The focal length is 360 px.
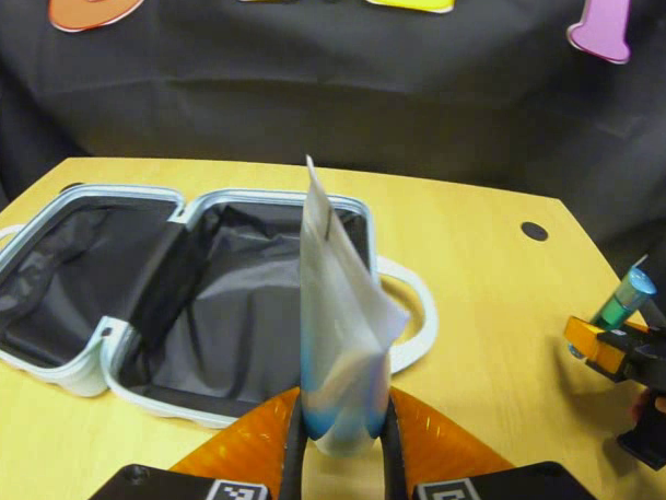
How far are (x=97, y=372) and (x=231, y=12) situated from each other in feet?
1.892

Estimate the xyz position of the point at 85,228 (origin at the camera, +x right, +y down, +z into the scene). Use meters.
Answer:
(-0.338, -0.032, 0.385)

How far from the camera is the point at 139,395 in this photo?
21.1 centimetres

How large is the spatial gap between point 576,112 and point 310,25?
49.4 cm

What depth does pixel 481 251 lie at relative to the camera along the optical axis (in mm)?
470

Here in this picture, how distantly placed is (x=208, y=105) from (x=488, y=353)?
601 mm

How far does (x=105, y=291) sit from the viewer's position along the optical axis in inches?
12.06

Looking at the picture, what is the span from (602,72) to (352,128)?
0.488 meters

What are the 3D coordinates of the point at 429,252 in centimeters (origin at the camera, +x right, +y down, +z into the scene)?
(13.1, 0.4, 46.1)

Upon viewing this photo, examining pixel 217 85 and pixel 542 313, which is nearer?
pixel 542 313

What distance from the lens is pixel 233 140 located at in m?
0.581

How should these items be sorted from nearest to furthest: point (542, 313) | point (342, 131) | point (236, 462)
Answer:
1. point (236, 462)
2. point (542, 313)
3. point (342, 131)

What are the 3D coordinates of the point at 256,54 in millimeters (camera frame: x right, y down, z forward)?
(-128, -355, 465)

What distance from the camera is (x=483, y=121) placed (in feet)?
1.705

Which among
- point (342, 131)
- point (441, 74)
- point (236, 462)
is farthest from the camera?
point (342, 131)

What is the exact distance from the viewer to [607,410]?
10.23 inches

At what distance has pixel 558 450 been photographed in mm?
233

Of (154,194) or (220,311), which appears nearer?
(220,311)

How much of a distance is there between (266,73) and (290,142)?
0.147 metres

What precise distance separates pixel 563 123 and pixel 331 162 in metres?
0.446

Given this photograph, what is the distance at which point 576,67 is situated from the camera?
16.02 inches

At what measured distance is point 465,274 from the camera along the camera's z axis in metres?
0.432

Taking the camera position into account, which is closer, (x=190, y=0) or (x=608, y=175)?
(x=190, y=0)
